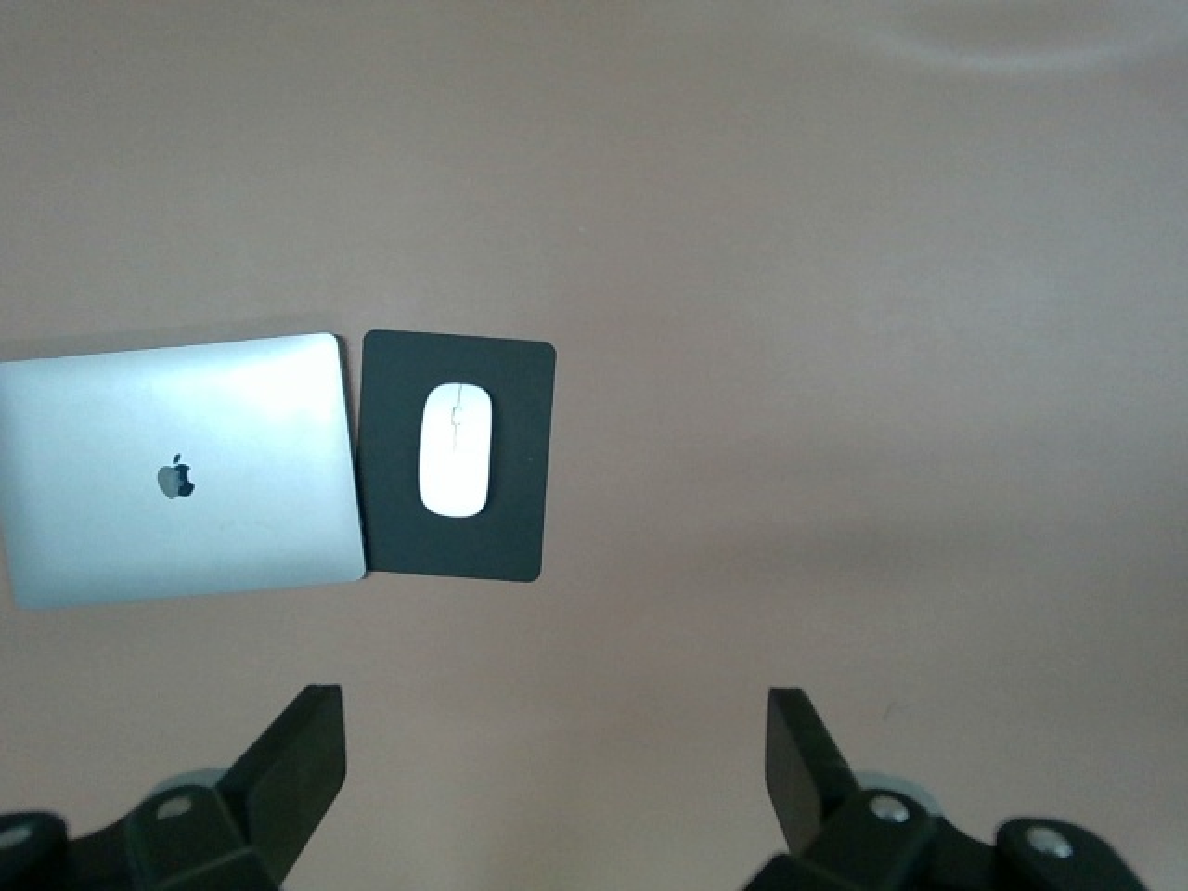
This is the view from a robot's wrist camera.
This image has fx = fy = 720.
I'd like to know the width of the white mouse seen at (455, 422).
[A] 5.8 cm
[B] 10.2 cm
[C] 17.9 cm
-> [A] 5.8 cm
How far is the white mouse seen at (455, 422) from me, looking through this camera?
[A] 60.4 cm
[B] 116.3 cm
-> [A] 60.4 cm
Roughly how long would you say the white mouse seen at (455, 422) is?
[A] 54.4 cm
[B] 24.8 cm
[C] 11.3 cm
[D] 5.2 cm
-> [C] 11.3 cm
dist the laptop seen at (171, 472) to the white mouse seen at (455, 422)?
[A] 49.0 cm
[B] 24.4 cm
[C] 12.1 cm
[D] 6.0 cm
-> [B] 24.4 cm
